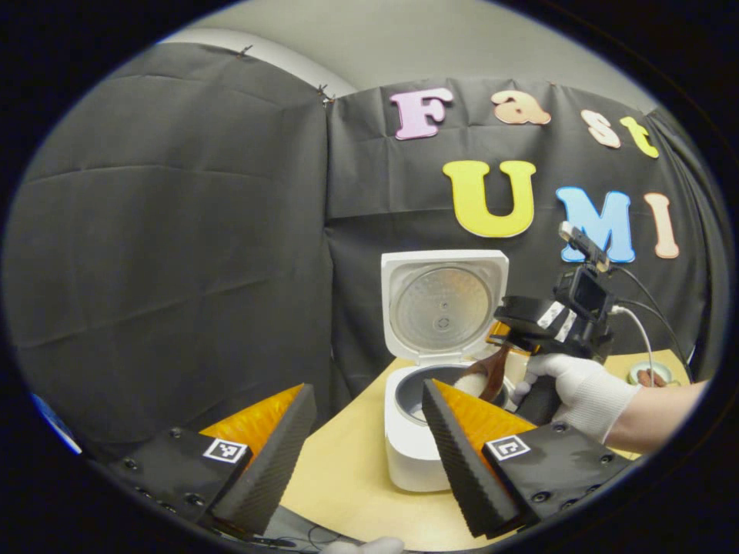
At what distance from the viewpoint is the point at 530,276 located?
2.581 ft

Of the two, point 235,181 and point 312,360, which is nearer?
point 235,181

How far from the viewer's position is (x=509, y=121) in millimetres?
716

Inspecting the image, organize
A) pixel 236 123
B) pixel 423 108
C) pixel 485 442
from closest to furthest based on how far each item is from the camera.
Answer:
pixel 485 442 → pixel 236 123 → pixel 423 108

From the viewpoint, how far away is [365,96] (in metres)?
1.007

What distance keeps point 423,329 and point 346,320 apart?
64.9 cm

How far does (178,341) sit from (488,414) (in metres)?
0.742

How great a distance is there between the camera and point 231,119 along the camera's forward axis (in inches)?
24.00

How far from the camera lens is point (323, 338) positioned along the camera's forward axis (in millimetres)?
1047

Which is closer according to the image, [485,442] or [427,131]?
[485,442]

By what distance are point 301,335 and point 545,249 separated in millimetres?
1032

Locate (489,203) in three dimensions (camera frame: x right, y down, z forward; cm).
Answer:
(46.4, -32.2, 82.7)

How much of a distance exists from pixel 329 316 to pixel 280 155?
32.51 inches

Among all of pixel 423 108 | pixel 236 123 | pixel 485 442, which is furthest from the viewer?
pixel 423 108

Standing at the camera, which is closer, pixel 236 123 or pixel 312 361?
pixel 236 123

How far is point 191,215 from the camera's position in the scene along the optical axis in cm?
55.8

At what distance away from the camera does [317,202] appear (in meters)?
1.041

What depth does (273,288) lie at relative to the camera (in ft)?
2.745

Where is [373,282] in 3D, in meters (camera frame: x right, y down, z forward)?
(0.018, 0.028, 1.048)

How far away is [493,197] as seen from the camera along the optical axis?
816mm

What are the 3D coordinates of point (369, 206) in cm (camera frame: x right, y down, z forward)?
(-0.1, -34.9, 103.2)

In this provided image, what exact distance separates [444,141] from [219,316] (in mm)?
1143

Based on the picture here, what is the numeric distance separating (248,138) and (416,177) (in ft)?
2.288
